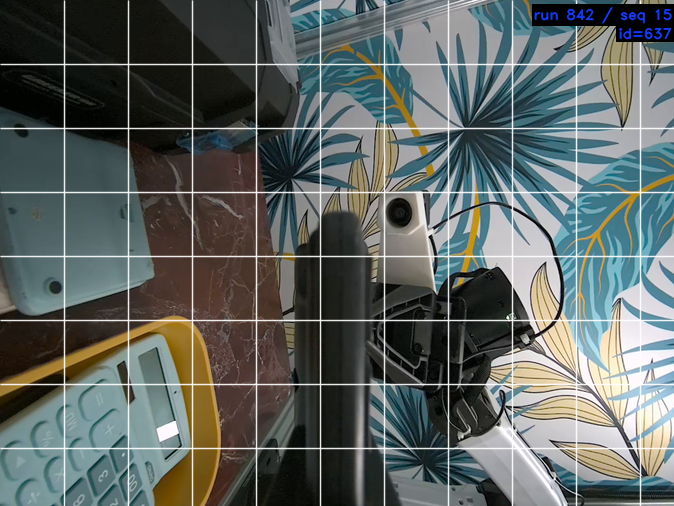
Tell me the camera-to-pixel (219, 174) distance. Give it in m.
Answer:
0.527 meters
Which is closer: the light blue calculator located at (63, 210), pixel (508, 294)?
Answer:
The light blue calculator located at (63, 210)
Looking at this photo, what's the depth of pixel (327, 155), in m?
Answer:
0.760 meters
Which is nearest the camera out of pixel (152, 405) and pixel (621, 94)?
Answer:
Pixel (152, 405)
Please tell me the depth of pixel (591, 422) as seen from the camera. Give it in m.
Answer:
0.674 meters
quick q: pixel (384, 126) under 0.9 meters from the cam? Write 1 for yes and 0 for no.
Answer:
1
